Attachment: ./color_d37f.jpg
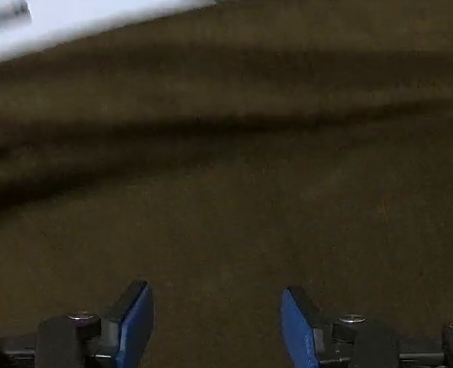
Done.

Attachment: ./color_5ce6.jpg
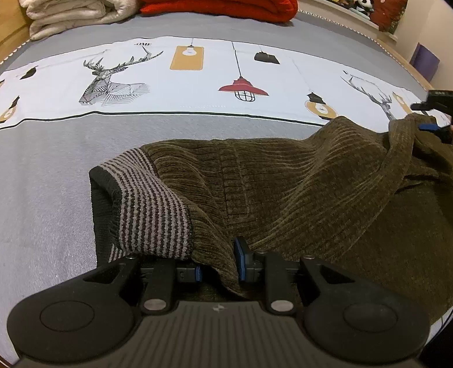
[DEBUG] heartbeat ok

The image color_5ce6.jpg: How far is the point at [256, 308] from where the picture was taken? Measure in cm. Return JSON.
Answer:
{"result_cm": 6.0}
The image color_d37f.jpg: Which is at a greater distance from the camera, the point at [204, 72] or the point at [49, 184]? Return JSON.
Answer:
{"result": "point at [204, 72]"}
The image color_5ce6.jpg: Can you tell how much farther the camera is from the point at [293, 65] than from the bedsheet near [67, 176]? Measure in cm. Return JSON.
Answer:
{"result_cm": 22.1}
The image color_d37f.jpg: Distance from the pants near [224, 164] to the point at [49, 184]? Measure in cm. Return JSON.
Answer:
{"result_cm": 11.6}
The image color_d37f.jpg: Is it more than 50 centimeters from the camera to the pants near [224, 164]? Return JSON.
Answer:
{"result": false}
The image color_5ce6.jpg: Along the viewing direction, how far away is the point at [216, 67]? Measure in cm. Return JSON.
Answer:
{"result_cm": 36.0}
